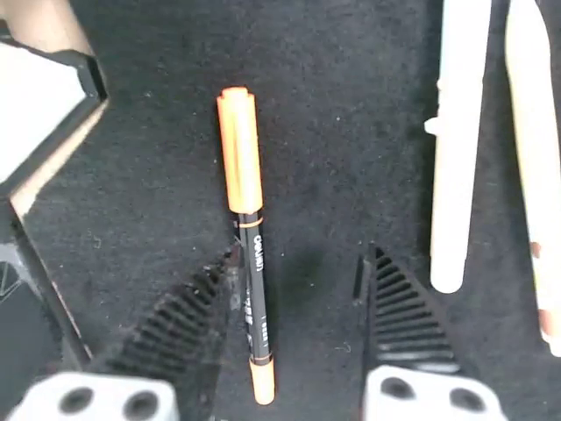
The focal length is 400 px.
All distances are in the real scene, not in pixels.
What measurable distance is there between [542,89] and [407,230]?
0.064m

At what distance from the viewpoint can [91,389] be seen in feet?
0.245

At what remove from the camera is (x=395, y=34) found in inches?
5.00

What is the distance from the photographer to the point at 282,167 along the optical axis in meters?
0.145

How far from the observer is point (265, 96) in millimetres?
135

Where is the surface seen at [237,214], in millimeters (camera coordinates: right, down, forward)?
(-13, 3, 143)

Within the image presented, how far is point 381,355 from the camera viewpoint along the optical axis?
0.086 metres

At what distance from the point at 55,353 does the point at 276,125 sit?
0.143 meters

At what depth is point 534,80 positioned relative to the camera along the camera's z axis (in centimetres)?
12.5

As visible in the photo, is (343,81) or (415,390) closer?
(415,390)

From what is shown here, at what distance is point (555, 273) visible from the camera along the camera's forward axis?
0.152m

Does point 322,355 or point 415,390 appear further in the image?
point 322,355

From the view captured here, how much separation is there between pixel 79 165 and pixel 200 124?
0.048m

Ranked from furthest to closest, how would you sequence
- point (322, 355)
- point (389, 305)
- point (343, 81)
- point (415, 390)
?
point (322, 355) → point (343, 81) → point (389, 305) → point (415, 390)

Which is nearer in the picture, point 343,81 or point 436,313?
point 436,313

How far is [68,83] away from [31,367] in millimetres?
119

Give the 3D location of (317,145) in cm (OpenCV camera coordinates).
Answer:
(1.5, -2.2, 14.1)

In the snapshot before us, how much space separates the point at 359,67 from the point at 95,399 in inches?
4.59

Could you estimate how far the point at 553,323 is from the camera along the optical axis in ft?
0.532

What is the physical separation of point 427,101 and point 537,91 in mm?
33

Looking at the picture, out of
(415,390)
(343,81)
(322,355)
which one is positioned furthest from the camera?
(322,355)

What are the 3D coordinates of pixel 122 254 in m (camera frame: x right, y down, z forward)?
(-0.062, 0.020, 0.161)

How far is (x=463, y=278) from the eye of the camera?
0.162 m
